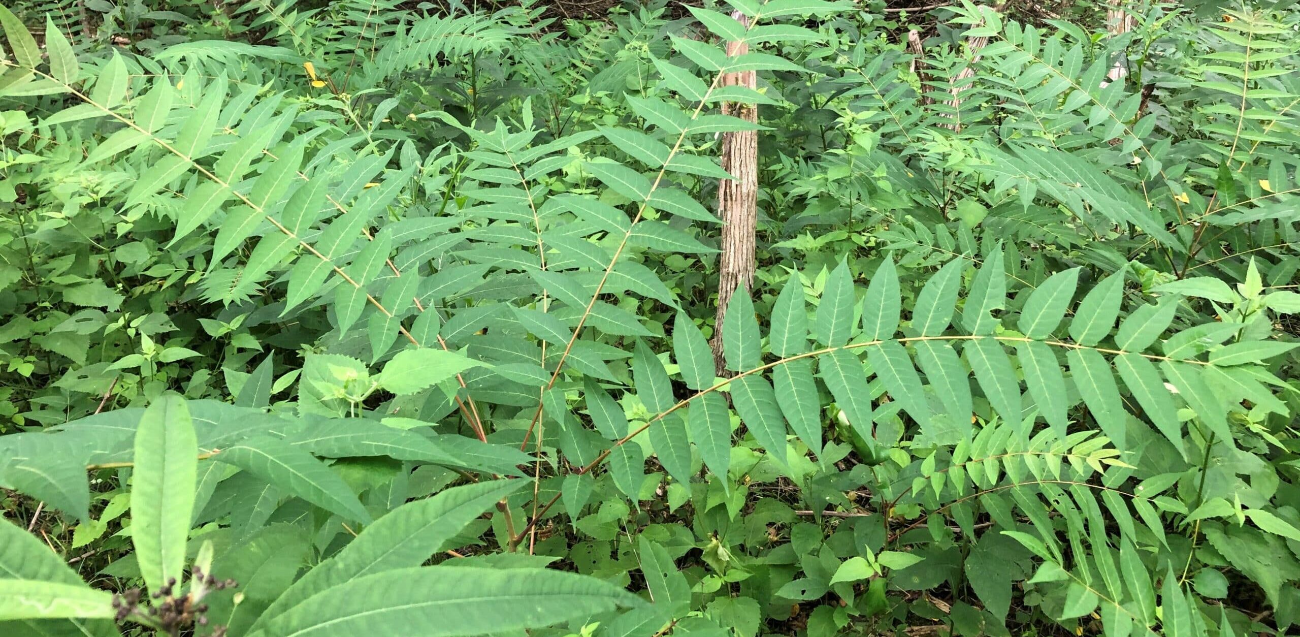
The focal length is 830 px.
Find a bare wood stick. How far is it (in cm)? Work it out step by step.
Position in the image: (737, 196)
Opposite edges: (724, 373), (745, 17)
Size in pixels = sqrt((745 - 724)**2 + (373 - 17)**2) = 357 px
Actual size ~ 71.0 cm
Depth = focal length * actual size / size in pixels = 830 * 71.0 / 357 = 165.1 cm
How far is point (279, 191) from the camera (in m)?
0.841
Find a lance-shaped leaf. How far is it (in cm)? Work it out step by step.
Position in the image: (397, 540)
Opposite edges: (254, 626), (521, 480)
Size in pixels = sqrt((521 - 254)**2 + (626 - 480)**2) = 304 px
Actual size ~ 18.3 cm
Depth = focal length * actual size / size in pixels = 830 * 18.3 / 304 = 50.0 cm
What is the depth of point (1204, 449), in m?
1.044
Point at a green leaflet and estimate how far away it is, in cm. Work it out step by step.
Position in the image: (163, 490)
Opposite edges: (158, 589), (168, 394)
Size in pixels = sqrt((168 - 158)**2 + (589 - 394)**2) = 195 px
Actual size ~ 10.3 cm
Depth = focal length * actual size / size in pixels = 830 * 10.3 / 195 = 43.8 cm
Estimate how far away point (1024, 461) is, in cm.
99.0
